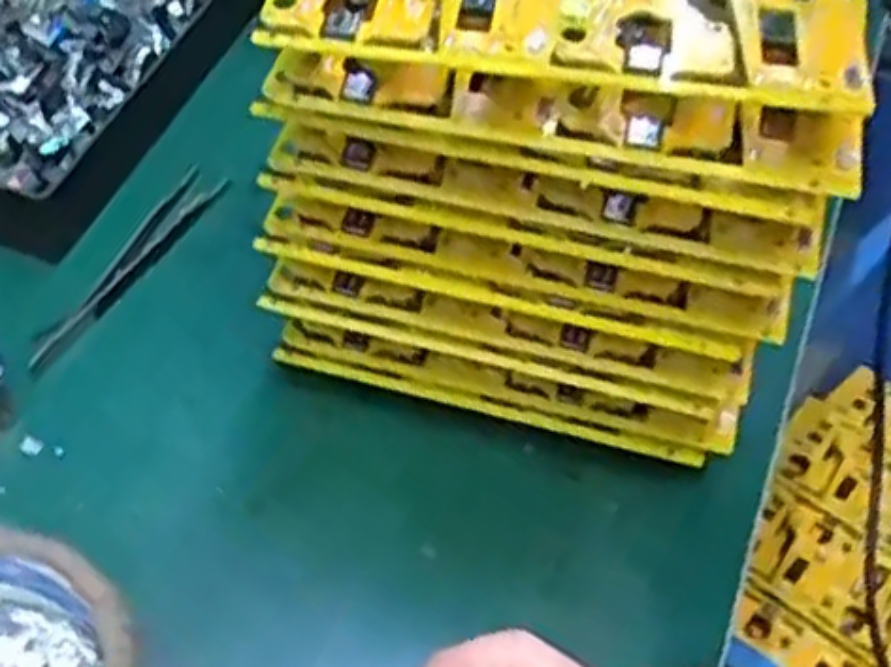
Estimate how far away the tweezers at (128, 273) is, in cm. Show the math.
Edges: (218, 183), (37, 376)
Physical size parallel to the image plane: about 9.9 cm
Size in pixels = sqrt((218 - 37)^2 + (376 - 183)^2) = 265 px
Focal length: about 1180 px
Distance from the camera = focal length * physical size / size in pixels = 1180 * 9.9 / 265 = 44.1 cm
